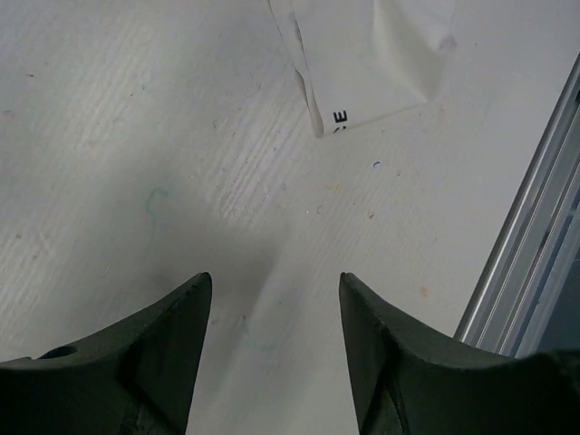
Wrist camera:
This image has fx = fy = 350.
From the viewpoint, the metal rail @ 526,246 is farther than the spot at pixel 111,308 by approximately 11.9 centimetres.
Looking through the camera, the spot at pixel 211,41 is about 15.8 centimetres away.
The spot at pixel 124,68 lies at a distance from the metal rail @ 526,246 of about 29.3 centimetres.
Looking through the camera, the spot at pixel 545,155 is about 27.0 centimetres away.
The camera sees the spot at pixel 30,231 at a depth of 13.8 centimetres.
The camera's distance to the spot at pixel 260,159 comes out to 17.4 centimetres.
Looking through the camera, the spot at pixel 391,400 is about 7.7 centimetres away.
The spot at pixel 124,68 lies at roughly 14.5 centimetres from the camera.
